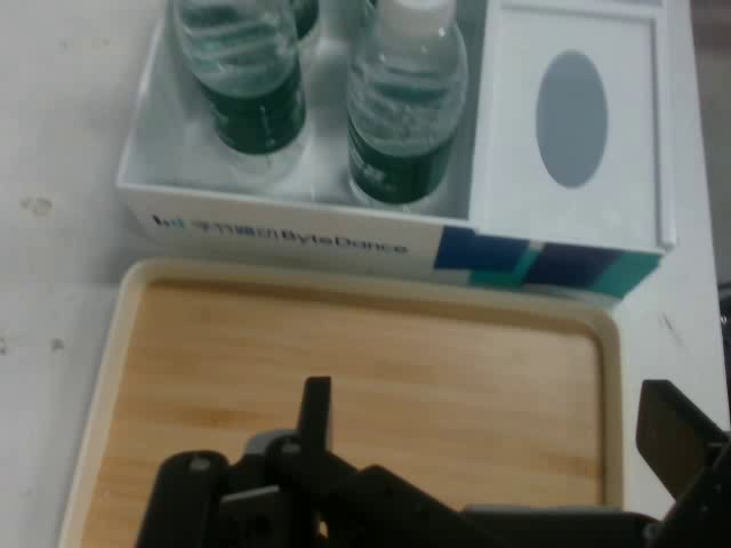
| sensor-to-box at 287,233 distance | 40.4 cm |
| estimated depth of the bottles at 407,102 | 32.7 cm |
